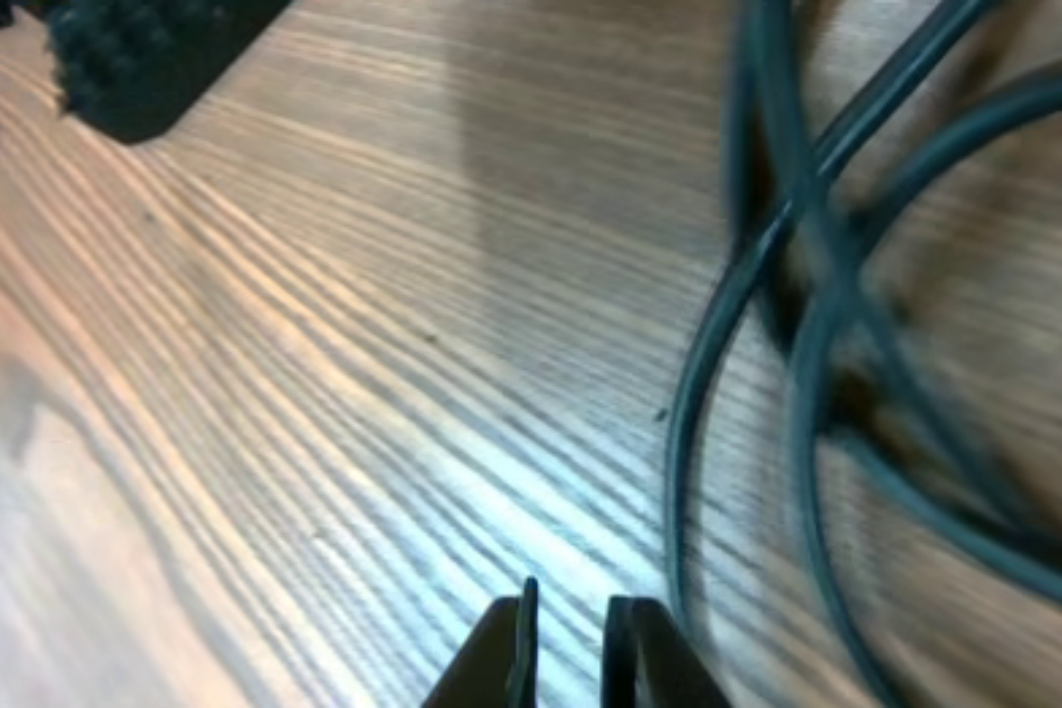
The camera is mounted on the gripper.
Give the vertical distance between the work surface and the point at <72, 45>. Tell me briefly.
It's 76 mm up.

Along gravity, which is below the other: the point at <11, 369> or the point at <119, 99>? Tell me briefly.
The point at <11, 369> is lower.

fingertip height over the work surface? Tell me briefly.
I'd estimate 52 mm.

